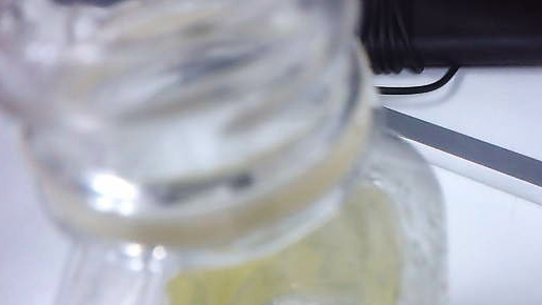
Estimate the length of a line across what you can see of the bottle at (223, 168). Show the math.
Physical span ≈ 20.6 cm
Edge pixels: (33, 168), (428, 168)
Apparent span = 428 - 33 = 395 px
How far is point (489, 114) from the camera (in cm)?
26.8
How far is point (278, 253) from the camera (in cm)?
21.0
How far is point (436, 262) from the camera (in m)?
0.21
